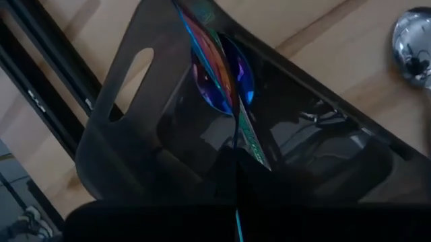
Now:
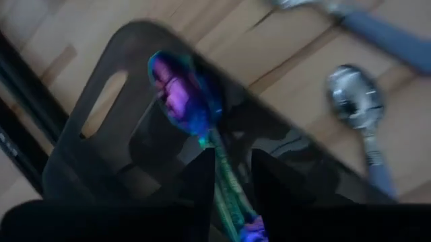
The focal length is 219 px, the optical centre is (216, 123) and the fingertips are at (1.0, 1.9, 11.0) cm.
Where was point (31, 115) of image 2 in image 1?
[60, 74]
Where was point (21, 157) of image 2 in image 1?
[49, 115]
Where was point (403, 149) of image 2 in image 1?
out of view
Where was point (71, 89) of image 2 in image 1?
[96, 49]
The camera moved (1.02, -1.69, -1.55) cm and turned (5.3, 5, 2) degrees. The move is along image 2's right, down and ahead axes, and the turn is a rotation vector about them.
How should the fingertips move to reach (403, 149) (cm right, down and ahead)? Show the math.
In image 1: out of view, so can't triangulate
Depth by eye ~ 16.7 cm
Right of the camera ~ 14.5 cm
Down from the camera ~ 2.1 cm
From the fingertips = (right, down, depth) - fingertips = (14.5, 2.1, 16.7) - (1.0, 1.9, 11.0) = (13.5, 0.2, 5.7) cm
Would closing now pinch that exact spot? no
